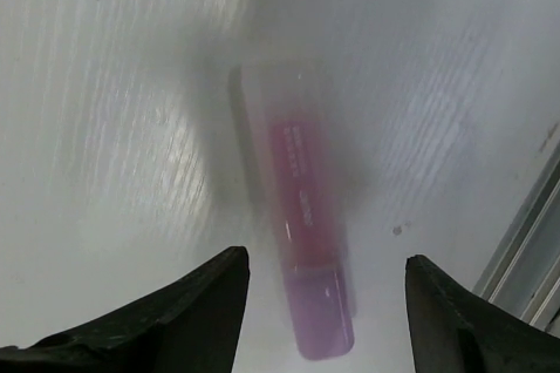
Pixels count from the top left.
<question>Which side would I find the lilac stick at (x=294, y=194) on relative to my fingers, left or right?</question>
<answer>Left.</answer>
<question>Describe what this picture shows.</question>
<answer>A slightly blurry view from above shows a translucent pink and purple stick lying on a pale, streaky surface, with the dark fingers of a gripper at the bottom of the frame.</answer>
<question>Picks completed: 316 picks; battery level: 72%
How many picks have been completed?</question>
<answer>316 picks have been completed.</answer>
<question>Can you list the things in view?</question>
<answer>A pink and purple tube-like stick, a pale surface, two black gripper fingers and a metallic strip or rail at the right edge.</answer>
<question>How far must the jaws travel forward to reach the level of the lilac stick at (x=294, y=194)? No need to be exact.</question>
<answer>3 cm.</answer>
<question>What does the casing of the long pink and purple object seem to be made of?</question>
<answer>Translucent plastic</answer>
